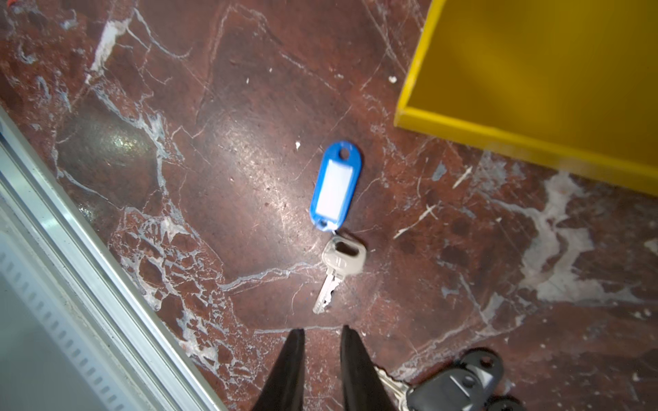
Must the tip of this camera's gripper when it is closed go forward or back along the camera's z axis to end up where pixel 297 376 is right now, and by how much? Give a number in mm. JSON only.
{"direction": "back", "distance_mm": 25}

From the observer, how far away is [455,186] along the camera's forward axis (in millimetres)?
120

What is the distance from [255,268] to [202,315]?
6.6 centimetres

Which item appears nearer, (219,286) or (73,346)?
(219,286)

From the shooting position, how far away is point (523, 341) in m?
0.129

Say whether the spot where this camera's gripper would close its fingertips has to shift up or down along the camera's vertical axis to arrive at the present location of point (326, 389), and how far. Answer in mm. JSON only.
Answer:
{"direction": "down", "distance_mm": 73}

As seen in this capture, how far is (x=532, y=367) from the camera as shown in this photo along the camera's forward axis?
5.15 inches

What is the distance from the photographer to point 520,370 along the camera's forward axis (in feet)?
0.435

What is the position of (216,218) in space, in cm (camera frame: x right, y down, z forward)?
(-7.2, 0.7, 15.9)

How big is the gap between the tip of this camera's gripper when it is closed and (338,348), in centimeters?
7.6

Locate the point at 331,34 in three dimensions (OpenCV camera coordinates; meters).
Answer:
(0.005, -0.082, 0.118)

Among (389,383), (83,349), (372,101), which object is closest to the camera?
(372,101)

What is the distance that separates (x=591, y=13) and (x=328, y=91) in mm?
111

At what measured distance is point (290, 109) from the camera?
13.1 centimetres

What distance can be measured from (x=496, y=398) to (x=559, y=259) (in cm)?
8.8

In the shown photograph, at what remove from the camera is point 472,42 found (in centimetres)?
10.4

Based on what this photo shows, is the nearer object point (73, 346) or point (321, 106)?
point (321, 106)

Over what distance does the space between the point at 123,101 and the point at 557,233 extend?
26.5 cm

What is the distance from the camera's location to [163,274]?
18.2 cm

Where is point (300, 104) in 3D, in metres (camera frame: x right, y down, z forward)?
(-0.012, -0.053, 0.129)

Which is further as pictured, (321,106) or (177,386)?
(177,386)

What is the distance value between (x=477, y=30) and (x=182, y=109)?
165 millimetres

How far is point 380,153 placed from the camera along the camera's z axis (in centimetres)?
12.5

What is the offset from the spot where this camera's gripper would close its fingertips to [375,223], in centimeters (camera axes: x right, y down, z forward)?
(3.0, -4.2, 3.9)

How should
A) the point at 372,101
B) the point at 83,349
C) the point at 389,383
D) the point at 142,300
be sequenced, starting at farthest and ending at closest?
the point at 83,349
the point at 142,300
the point at 389,383
the point at 372,101

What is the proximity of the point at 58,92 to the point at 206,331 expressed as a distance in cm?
19.8

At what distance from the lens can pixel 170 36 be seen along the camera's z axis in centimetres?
13.8
